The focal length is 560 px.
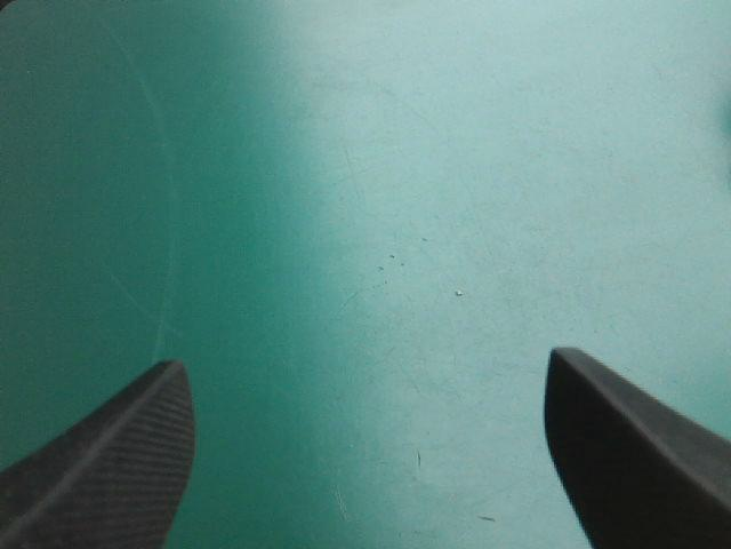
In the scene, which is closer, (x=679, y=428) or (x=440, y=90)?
(x=679, y=428)

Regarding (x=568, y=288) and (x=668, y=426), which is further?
(x=568, y=288)

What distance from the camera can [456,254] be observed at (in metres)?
0.450

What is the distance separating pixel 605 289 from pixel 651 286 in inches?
1.33

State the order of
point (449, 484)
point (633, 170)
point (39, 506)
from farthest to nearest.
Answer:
1. point (633, 170)
2. point (449, 484)
3. point (39, 506)

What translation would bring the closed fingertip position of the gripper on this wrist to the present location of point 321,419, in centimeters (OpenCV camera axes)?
(-2.8, 8.3, 25.7)

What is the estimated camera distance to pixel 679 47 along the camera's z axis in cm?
56.9

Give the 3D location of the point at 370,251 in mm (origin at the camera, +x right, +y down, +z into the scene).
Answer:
(8, 3, 452)

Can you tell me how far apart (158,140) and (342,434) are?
32.2cm

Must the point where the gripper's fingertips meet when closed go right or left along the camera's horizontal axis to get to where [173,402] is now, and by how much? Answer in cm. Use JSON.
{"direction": "left", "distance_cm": 3.7}

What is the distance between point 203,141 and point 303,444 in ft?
0.968

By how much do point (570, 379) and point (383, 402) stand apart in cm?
29.1

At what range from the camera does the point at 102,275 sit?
44.5cm

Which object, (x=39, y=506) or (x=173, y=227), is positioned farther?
(x=173, y=227)

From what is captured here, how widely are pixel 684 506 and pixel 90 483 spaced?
0.079m

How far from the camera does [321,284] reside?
43.5cm

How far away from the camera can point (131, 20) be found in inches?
24.83

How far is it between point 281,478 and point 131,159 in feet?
1.034

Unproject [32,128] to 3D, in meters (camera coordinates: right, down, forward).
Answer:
(-0.309, -0.111, 0.538)

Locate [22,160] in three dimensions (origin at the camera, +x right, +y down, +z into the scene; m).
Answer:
(-0.305, -0.078, 0.515)

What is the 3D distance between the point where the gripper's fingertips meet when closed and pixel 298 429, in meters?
0.272

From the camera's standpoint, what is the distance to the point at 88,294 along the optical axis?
0.435 m

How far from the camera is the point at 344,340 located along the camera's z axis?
409 mm

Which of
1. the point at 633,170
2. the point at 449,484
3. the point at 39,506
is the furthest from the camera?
the point at 633,170

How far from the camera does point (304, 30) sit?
61.3 cm

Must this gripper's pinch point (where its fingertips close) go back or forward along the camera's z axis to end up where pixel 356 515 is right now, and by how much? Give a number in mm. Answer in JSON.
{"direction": "forward", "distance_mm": 224}

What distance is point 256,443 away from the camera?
1.211ft
